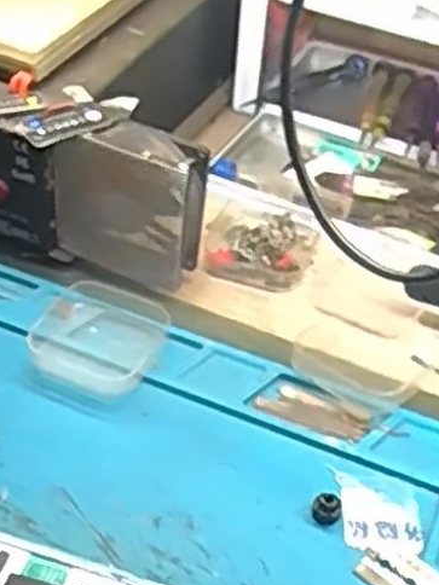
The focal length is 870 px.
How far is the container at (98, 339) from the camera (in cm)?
46.9
